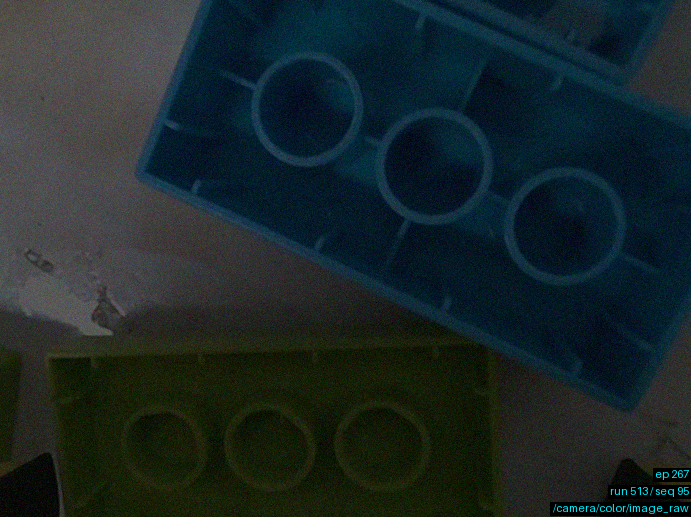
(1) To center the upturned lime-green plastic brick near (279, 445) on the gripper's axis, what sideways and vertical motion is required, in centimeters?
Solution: 0.8 centimetres to the left / 0.6 centimetres up
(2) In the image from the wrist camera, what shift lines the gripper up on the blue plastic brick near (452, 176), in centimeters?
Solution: 1.7 centimetres to the right / 4.6 centimetres up
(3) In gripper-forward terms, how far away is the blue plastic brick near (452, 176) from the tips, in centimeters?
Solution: 1.4 centimetres
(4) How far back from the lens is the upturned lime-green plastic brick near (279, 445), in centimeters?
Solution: 9.4 centimetres
